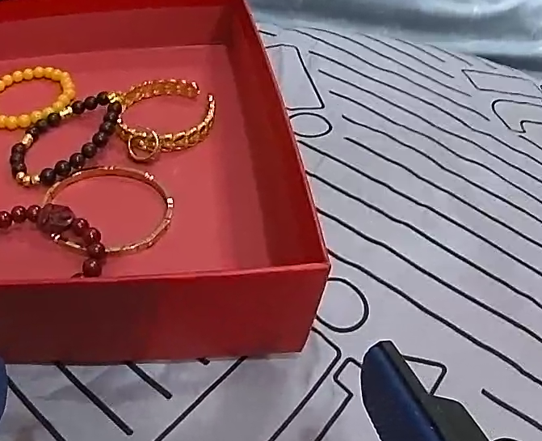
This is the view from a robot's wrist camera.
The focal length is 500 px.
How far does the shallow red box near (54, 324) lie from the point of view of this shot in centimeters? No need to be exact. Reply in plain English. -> The depth of the shallow red box near (54, 324) is 14 centimetres.
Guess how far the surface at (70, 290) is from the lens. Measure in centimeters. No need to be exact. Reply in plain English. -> The distance between the lens and the surface at (70, 290) is 13 centimetres.
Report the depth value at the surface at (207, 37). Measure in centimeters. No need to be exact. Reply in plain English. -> The distance from the camera to the surface at (207, 37) is 33 centimetres.
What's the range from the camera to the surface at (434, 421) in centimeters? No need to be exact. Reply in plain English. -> In camera coordinates, the surface at (434, 421) has a depth of 8 centimetres.
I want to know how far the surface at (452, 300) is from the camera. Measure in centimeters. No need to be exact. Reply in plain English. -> The surface at (452, 300) appears at a camera distance of 20 centimetres.
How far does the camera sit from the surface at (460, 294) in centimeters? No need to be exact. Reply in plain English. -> The distance between the lens and the surface at (460, 294) is 20 centimetres.
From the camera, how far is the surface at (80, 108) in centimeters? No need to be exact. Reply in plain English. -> The photo places the surface at (80, 108) at a depth of 26 centimetres.
